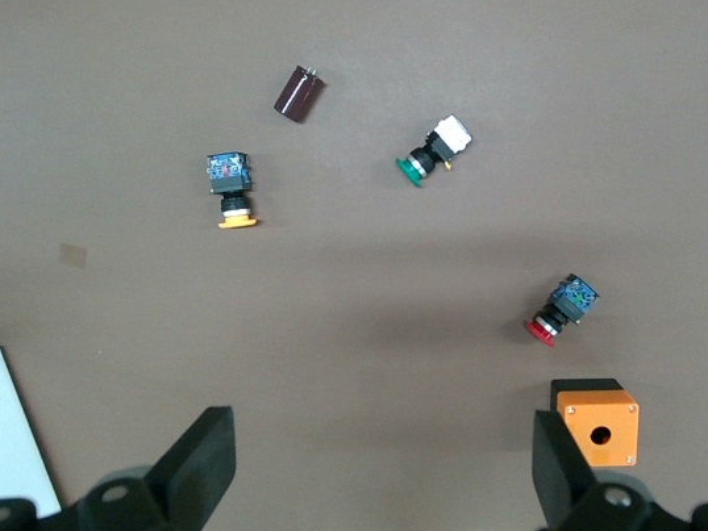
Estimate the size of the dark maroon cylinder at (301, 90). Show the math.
True size ≈ 5.5 cm
Opposite edges: (286, 115), (314, 69)
Apparent size = √((314 - 286)² + (115 - 69)²) = 54 px
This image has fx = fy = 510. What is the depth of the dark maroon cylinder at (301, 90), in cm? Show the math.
Depth = focal length × true size / apparent size = 510 × 5.5 / 54 = 51.9 cm
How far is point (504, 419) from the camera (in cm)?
59.6
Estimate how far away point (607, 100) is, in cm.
53.9
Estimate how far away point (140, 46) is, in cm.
53.6
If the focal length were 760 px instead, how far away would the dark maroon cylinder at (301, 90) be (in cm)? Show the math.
Depth = focal length × true size / apparent size = 760 × 5.5 / 54 = 77.4 cm
